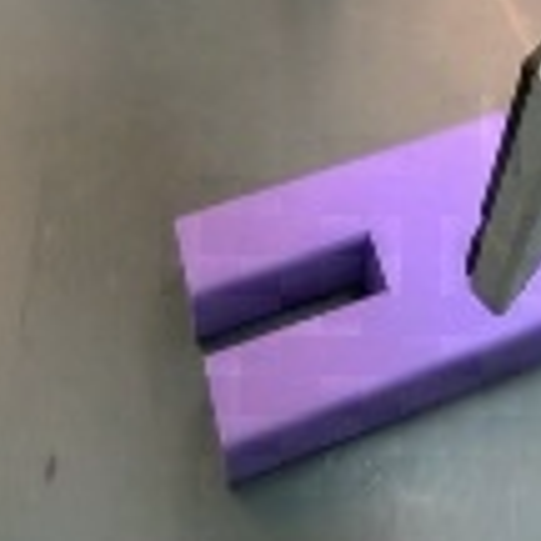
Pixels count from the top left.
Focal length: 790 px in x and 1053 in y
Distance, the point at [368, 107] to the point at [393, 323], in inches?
Approx. 2.9 in
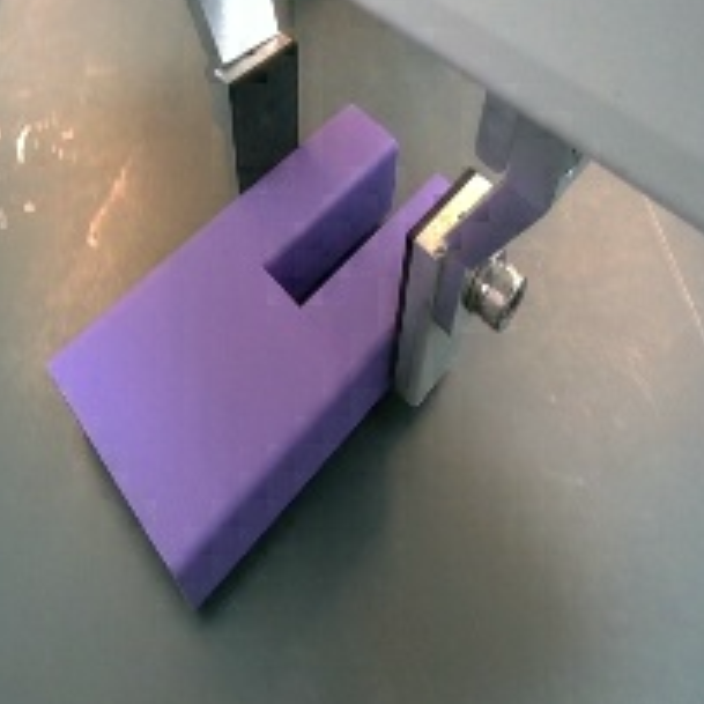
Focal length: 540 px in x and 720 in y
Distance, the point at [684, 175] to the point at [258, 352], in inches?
Approx. 3.5 in
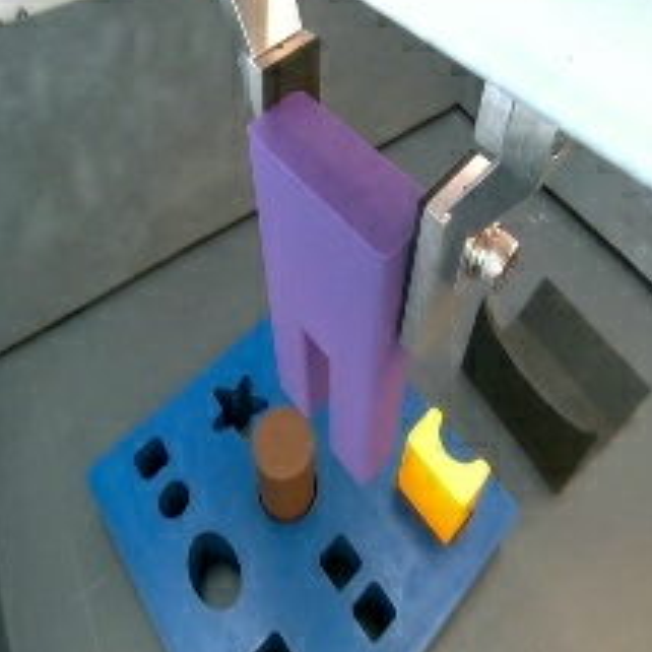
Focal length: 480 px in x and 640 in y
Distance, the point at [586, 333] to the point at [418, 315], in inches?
Approx. 15.2 in
